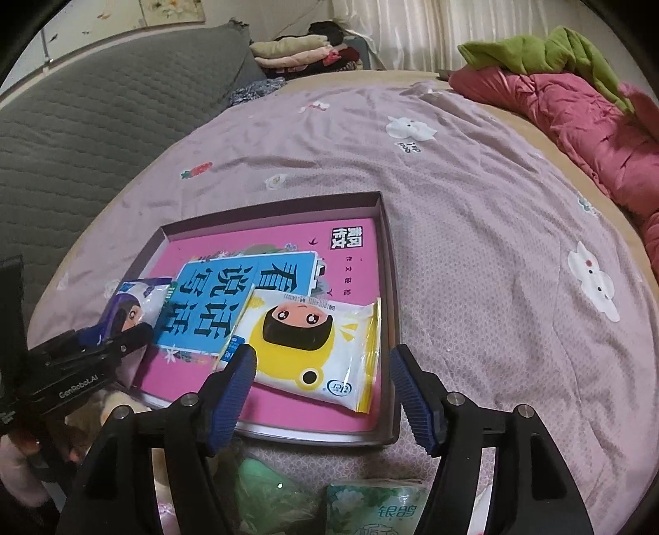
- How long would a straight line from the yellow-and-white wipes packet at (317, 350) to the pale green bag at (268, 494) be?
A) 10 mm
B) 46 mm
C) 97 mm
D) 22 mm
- C
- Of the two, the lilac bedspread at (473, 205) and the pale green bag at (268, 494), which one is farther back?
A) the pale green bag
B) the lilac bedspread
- B
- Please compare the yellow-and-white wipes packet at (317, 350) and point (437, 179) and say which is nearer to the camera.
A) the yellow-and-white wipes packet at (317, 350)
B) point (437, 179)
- A
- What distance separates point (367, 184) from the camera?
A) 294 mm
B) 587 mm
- A
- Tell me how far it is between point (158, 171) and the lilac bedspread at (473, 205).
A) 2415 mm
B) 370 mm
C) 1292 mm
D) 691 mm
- D
